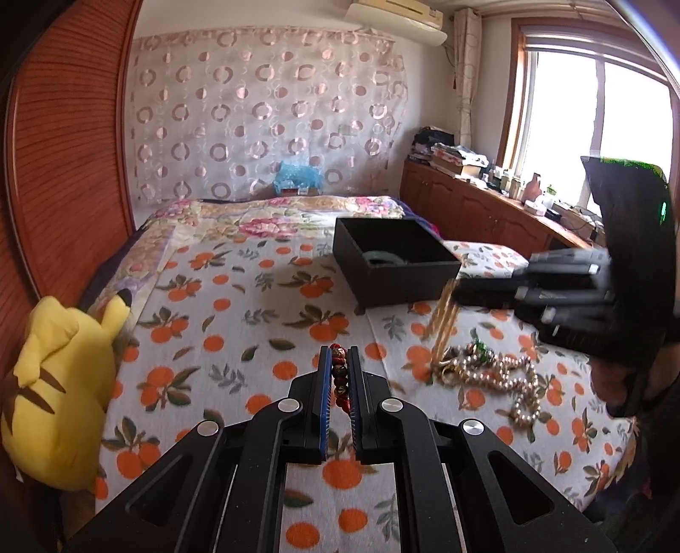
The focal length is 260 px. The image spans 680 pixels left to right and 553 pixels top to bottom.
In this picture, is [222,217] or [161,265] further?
[222,217]

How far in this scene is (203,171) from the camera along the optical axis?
170.7 cm

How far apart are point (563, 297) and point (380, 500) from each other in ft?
0.567

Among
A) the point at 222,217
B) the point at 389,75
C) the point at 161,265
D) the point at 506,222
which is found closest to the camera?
the point at 161,265

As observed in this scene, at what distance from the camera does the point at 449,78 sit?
67.49 inches

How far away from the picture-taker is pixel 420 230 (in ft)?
1.209

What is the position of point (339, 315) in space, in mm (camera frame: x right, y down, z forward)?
(0, 29, 281)

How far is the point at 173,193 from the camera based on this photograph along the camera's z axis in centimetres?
170.8

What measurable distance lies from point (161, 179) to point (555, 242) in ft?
8.860

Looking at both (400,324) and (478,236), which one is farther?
(478,236)

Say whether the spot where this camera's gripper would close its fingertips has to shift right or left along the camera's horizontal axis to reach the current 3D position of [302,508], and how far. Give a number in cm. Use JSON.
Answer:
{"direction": "left", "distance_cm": 2.4}

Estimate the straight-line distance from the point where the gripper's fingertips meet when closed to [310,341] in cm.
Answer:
12.1

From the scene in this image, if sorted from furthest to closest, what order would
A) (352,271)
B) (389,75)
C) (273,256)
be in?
(389,75) > (273,256) > (352,271)

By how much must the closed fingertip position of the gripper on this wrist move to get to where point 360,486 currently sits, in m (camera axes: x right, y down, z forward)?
(0.015, 0.101, 0.012)

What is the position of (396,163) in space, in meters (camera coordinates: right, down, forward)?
(0.523, -1.151, 2.155)

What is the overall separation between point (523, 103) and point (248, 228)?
7.330 feet

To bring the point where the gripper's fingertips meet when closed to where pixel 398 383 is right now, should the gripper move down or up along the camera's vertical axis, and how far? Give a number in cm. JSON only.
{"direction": "down", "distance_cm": 4.9}

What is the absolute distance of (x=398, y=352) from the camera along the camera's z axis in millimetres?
247

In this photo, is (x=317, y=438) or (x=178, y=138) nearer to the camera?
(x=317, y=438)

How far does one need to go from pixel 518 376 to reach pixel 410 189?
7.359 feet

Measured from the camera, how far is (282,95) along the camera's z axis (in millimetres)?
1557

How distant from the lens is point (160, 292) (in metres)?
0.272

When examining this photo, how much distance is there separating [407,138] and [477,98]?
2.599ft

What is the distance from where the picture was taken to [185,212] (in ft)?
3.692

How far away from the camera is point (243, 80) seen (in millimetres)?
1381

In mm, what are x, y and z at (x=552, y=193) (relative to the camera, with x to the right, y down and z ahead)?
(1389, -626, 1197)

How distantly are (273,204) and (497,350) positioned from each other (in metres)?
1.312
